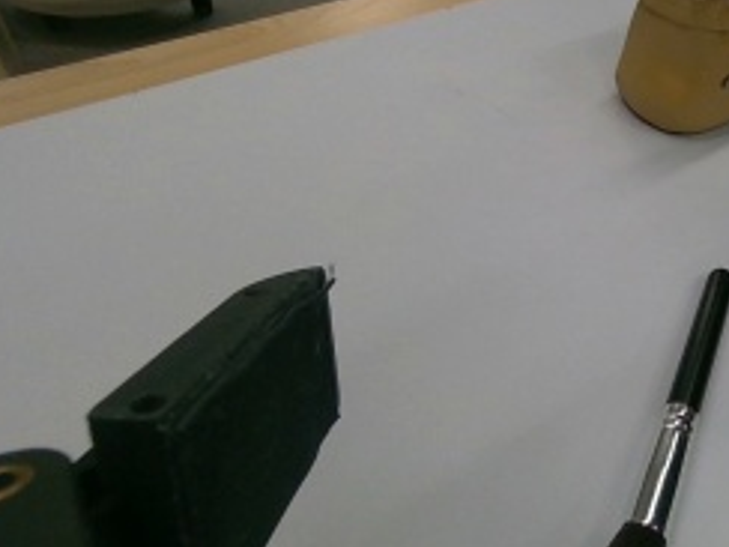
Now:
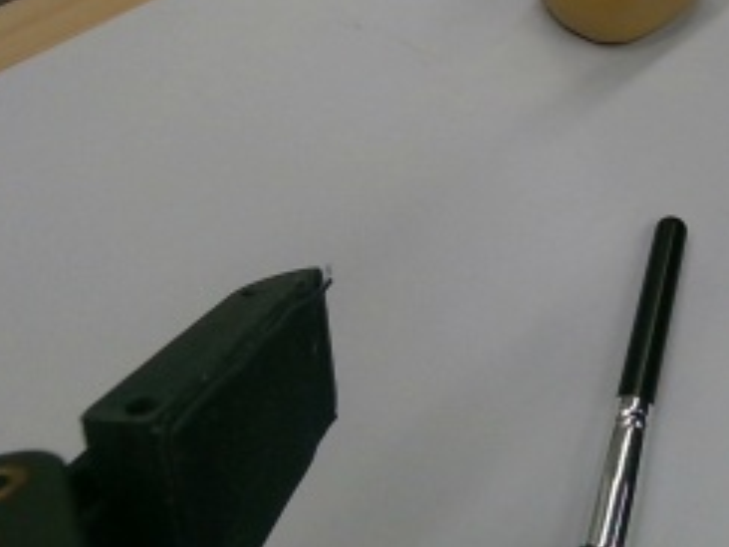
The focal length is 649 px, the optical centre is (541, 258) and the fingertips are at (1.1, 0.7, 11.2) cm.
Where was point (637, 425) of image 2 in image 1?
[684, 428]
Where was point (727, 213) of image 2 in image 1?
out of view
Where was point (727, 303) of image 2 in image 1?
out of view
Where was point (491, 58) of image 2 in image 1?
[571, 131]
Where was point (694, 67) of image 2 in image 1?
out of view
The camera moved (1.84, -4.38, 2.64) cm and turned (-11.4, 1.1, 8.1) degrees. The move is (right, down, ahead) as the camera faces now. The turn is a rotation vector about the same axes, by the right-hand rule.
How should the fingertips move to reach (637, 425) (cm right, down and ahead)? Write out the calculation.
In image 1: (684, 428)
Lens distortion: small
With the camera's turn undone = (684, 428) rotated by (11.4, -1.1, -8.1) degrees = (680, 275)
Disparity in y = 275 - 425 = -150 px
Pixels from centre = 275 - 258 = 17 px
Depth = (focal length · move down - pixels from centre · move ahead) / disparity = (649 · (-4.38) - 17 · 2.64) / (-150) = (-2842.62 - 44.88) / (-150) = -2887.5 / (-150) = 19.2 cm
Right of the camera = (x - centre x) · depth / focal length = (637 - 541) · 19.2 / 649 = 2.8 cm
Down from the camera = (y - centre y) · depth / focal length = (425 - 258) · 19.2 / 649 = 4.9 cm
Offset = (right, down, depth) - fingertips = (2.8, 4.9, 19.2) - (1.1, 0.7, 11.2) = (1.7, 4.2, 8.0) cm
If I closed now, would that point be between the fingertips? no
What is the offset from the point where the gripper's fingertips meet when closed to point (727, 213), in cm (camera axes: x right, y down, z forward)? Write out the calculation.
In image 1: out of view, so can't triangulate
Depth by eye ≈ 24.8 cm
Right of the camera = (x - centre x) · depth / focal length = (727 - 541) · 24.8 / 649 = 7.1 cm
Down from the camera = (y - centre y) · depth / focal length = (213 - 258) · 24.8 / 649 = -1.7 cm
Offset = (right, down, depth) - fingertips = (7.1, -1.7, 24.8) - (1.1, 0.7, 11.2) = (6.0, -2.4, 13.6) cm
If I closed now, would that point be between the fingertips? no
